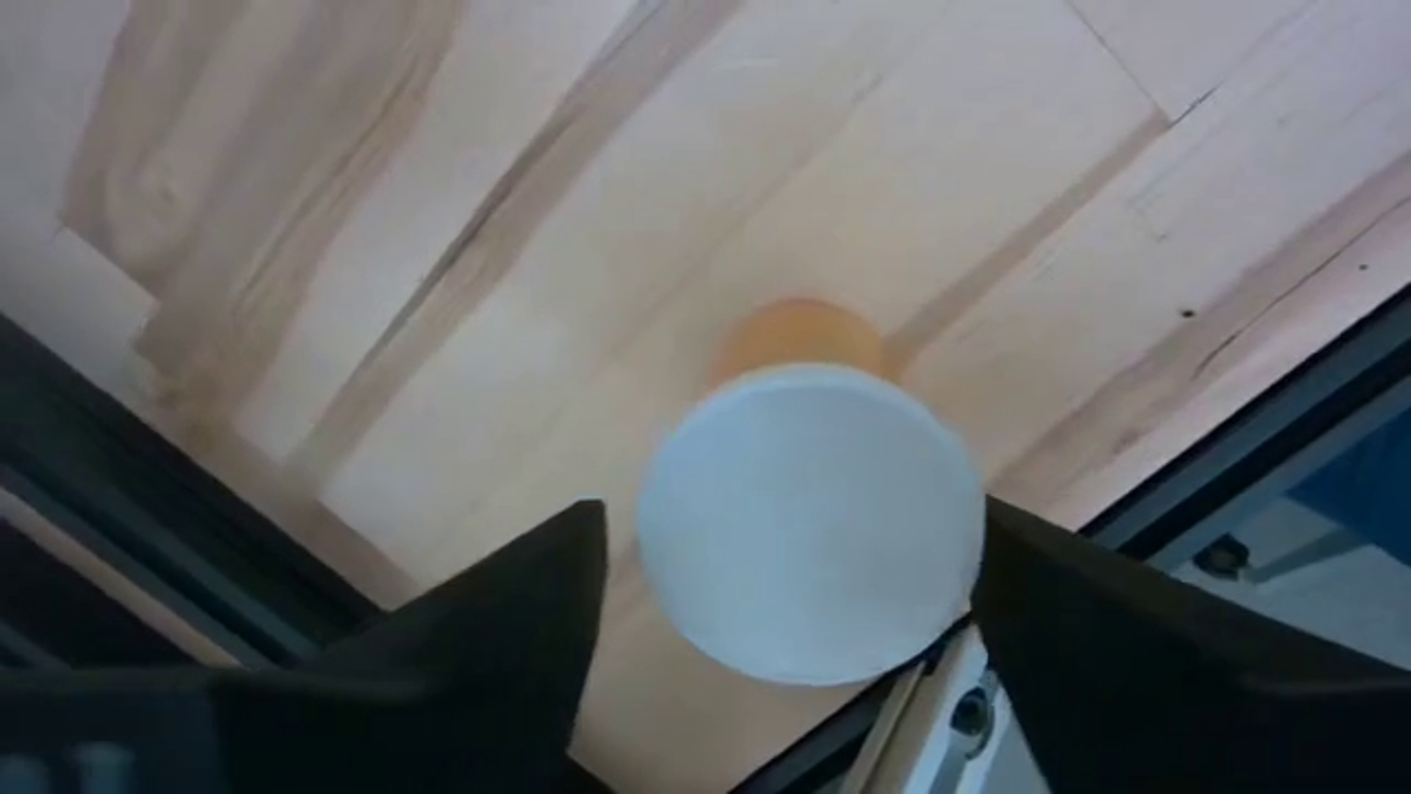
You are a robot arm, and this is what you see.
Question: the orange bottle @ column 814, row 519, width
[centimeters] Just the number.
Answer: 4.1

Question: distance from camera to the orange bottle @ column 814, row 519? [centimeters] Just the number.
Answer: 8.5

